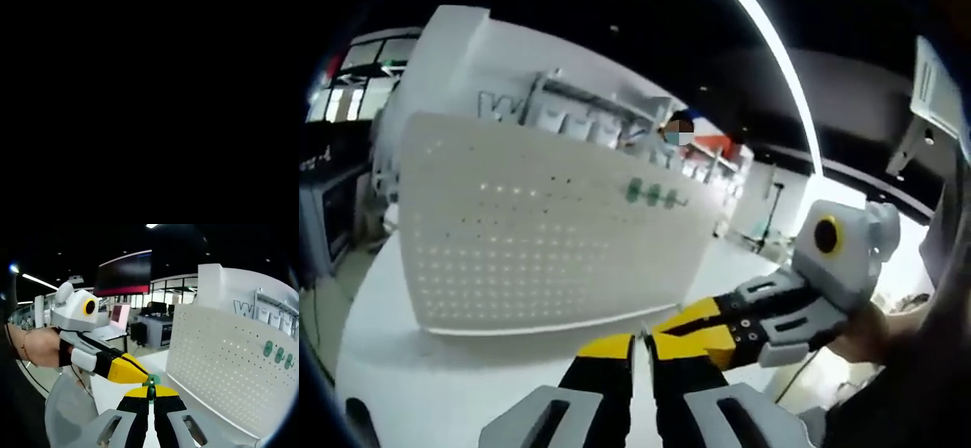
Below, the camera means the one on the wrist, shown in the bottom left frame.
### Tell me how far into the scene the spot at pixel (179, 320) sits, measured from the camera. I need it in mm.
about 405 mm

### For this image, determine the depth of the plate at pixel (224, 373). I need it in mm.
about 249 mm

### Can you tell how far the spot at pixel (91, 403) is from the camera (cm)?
about 29 cm

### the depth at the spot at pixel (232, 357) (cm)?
about 23 cm

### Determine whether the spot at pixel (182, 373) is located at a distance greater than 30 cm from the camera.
yes

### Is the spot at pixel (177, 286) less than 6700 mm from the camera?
yes

